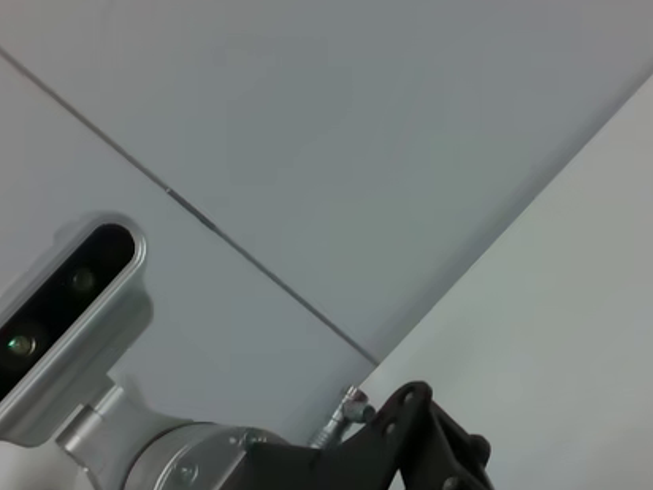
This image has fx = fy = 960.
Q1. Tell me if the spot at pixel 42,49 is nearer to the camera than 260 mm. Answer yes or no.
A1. No.

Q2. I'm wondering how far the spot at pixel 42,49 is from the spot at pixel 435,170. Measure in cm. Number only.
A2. 28.6

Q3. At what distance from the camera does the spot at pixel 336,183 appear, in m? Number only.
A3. 0.695

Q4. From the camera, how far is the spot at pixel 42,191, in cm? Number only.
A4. 64.4

